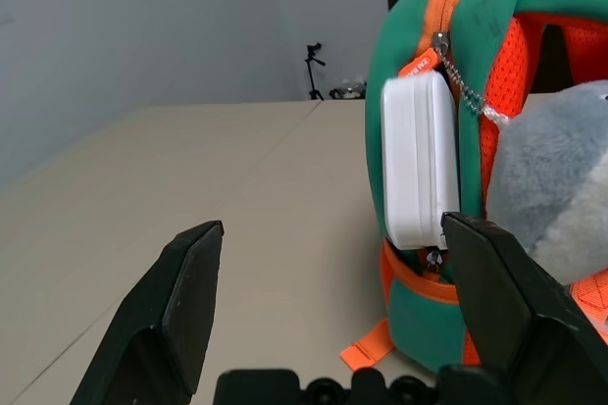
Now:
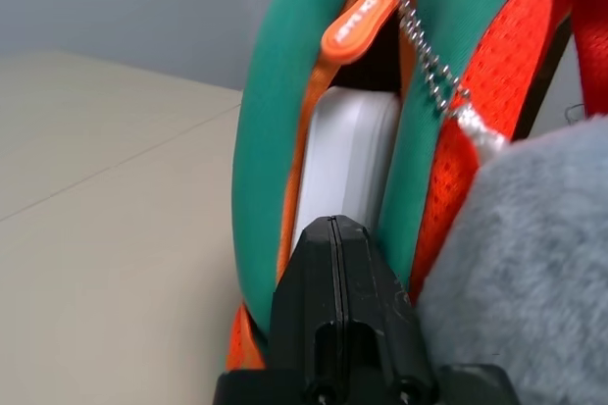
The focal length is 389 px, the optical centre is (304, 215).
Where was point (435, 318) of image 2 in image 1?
[500, 208]
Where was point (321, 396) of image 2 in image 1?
on the gripper
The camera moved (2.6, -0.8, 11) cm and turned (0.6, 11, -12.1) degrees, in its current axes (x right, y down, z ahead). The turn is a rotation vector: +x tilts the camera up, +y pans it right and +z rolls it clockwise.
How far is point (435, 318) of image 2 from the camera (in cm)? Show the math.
Match in image 1: (500, 208)
Lens distortion: small
With the camera's turn undone = (500, 208) rotated by (-0.6, -11, 12.1) degrees = (411, 243)
Disparity in y = 243 - 318 = -75 px
Pixels from centre = 243 - 215 = 28 px
Depth = (focal length × move down - pixels from centre × move ahead) / disparity = (389 × (-0.8) - 28 × 11) / (-75) = (-311.2 - 308) / (-75) = -619.2 / (-75) = 8.3 cm
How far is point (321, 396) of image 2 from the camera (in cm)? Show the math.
Match in image 1: it moves with the camera, so can't triangulate
Estimated depth ≈ 6.4 cm
